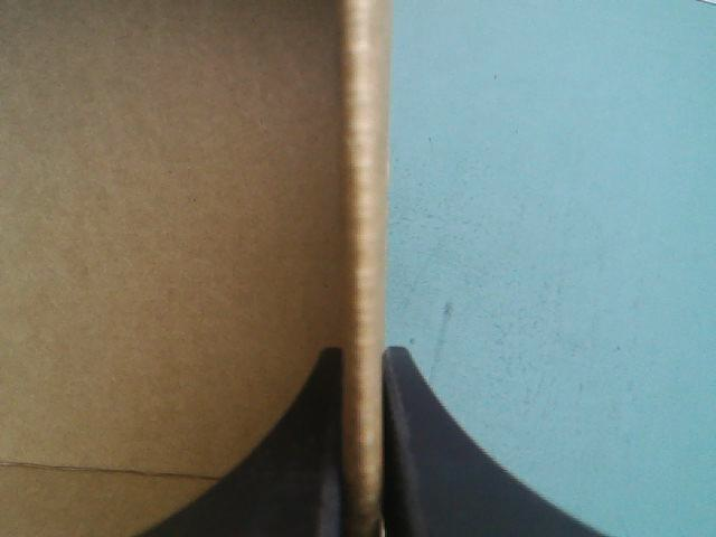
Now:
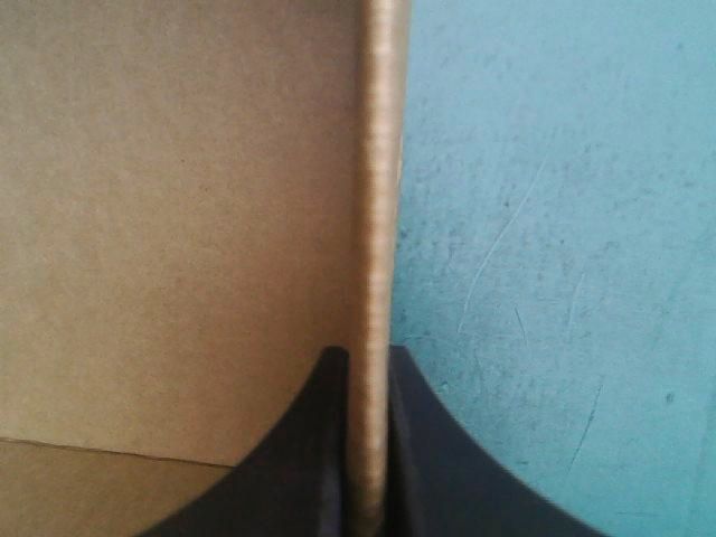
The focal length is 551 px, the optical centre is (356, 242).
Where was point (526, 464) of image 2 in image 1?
hidden
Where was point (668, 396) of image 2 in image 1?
[412, 337]
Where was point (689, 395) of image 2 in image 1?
[424, 336]
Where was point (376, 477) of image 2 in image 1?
moved
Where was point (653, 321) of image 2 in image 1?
[405, 292]
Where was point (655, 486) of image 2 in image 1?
hidden
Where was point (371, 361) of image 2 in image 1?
moved
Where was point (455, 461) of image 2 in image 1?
on the gripper
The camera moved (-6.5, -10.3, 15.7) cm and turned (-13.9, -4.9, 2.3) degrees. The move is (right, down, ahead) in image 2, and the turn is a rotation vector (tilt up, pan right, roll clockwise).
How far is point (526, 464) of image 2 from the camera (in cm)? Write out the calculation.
Same point in image 1: hidden, so can't triangulate
Estimated depth ≈ 25.3 cm
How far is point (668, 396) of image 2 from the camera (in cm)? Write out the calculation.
Same point in image 1: (412, 337)
Lens distortion: small
Corrected for the turn = (412, 337) rotated by (13.9, 4.9, -2.3) degrees = (461, 199)
Parallax in x = 461 − 668 = -207 px
Pixels from centre = 461 − 356 = 105 px
Depth = (focal length × move right − pixels from centre × move ahead) / parallax = (551 × (-6.5) − 105 × 15.7) / (-207) = (-3581.5 − 1648.5) / (-207) = -5230 / (-207) = 25.3 cm
